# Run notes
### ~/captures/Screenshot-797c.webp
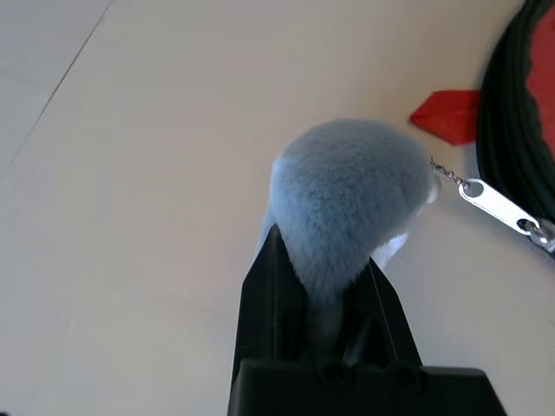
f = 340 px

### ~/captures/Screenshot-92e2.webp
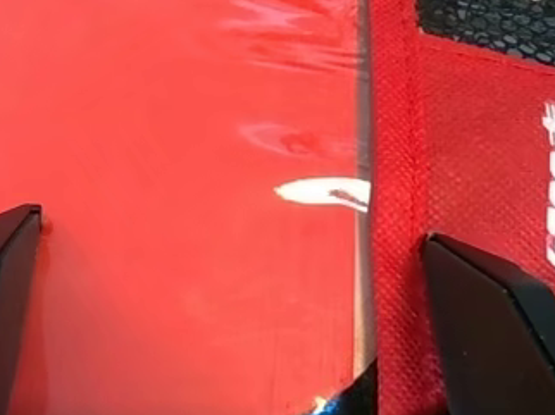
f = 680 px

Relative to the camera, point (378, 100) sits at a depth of 14 cm.
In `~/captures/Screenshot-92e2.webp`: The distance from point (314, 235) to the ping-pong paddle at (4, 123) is 6 cm.
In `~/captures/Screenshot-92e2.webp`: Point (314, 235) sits 13 cm from the camera.
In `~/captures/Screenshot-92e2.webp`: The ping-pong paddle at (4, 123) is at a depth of 12 cm.
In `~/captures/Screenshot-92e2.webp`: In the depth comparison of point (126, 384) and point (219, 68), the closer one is point (126, 384).
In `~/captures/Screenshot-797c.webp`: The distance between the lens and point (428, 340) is 13 cm.
